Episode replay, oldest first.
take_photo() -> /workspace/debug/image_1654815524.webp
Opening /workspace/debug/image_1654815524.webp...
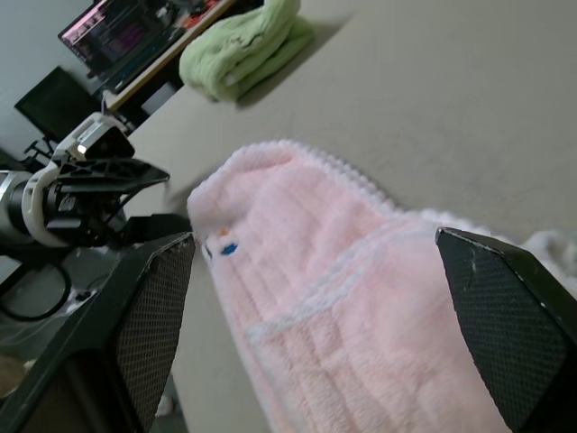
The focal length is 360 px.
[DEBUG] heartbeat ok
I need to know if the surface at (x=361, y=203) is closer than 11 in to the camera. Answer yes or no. Yes
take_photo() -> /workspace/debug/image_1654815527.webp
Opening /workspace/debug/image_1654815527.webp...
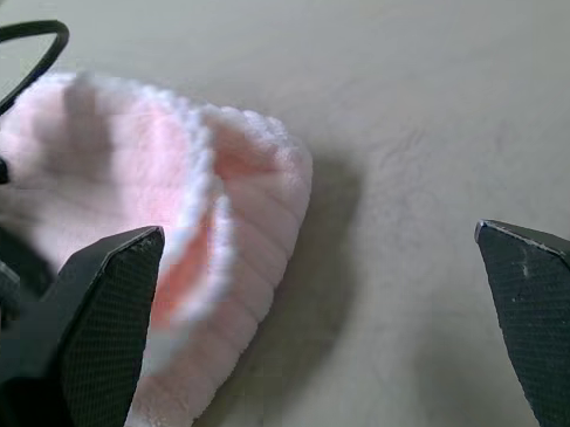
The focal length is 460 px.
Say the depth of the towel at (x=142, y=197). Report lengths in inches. Approx. 7 in
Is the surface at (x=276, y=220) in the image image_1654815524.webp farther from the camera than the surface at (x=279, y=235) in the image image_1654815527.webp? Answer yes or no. Yes
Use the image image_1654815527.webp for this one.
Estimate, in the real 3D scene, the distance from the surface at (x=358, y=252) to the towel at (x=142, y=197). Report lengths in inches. Approx. 3 in
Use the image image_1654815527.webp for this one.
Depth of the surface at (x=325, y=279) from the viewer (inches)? Approx. 6 in
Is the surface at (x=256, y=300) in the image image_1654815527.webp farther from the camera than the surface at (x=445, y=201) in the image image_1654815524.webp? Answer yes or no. No
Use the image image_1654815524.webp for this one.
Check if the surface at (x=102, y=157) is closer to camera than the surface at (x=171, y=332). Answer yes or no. No
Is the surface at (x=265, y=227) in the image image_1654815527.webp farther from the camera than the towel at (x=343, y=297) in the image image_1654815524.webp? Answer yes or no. No
